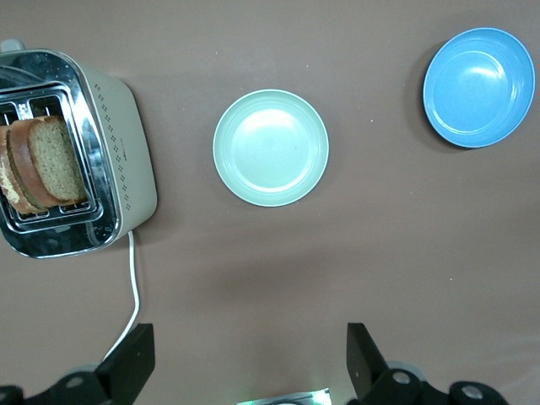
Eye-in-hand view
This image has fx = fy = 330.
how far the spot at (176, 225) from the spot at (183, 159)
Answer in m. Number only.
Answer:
0.123
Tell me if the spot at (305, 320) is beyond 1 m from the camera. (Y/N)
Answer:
N.
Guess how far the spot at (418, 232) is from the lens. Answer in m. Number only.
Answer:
0.626
